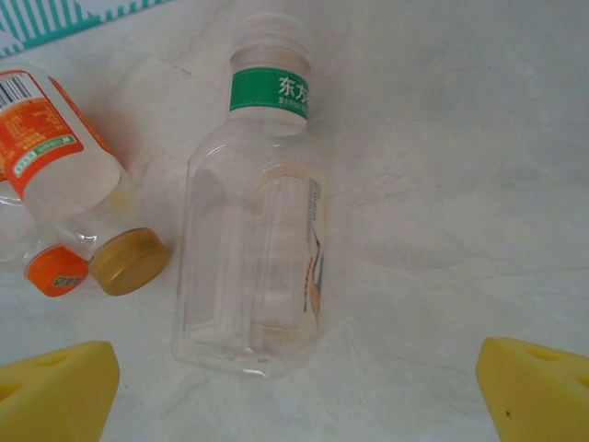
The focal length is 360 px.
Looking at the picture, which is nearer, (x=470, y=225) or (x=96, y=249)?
(x=470, y=225)

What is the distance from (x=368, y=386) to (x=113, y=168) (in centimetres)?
19.6

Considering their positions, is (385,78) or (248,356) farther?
(385,78)

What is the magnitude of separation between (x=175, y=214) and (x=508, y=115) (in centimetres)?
19.2

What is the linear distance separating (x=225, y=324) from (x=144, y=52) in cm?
20.7

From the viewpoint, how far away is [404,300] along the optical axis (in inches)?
6.95

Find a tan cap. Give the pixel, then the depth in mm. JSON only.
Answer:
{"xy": [130, 262], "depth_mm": 191}

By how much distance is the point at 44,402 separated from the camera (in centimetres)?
6.8

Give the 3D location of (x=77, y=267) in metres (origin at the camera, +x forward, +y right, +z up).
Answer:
(0.235, -0.139, -0.030)

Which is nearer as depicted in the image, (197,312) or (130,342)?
(197,312)

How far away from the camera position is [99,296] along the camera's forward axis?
245mm

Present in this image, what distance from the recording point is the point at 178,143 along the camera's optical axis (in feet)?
0.77

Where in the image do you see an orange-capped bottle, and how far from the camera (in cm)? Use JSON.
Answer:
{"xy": [55, 272], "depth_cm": 22.4}

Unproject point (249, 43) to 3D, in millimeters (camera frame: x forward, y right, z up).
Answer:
(169, -19, 84)

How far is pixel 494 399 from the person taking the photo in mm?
87

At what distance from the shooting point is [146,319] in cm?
22.9

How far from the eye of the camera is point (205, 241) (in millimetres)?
167

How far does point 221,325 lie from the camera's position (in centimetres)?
15.6

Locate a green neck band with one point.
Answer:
(268,89)

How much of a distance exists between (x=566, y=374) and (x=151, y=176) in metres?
0.23
